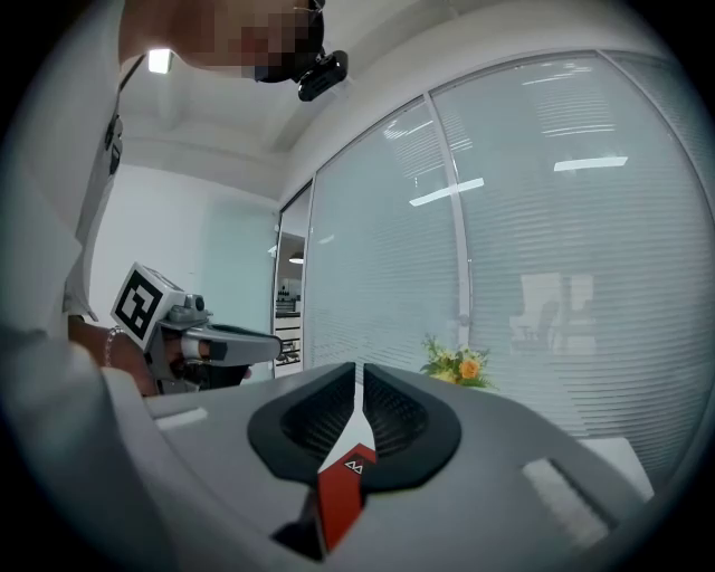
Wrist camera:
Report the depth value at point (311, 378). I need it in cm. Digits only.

8.1

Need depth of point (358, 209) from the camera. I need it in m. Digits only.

0.965

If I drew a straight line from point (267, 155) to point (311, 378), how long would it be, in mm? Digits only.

3079

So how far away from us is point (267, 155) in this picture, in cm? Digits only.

202.6

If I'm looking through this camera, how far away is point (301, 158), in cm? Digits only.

183.2

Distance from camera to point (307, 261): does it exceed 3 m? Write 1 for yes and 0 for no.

0

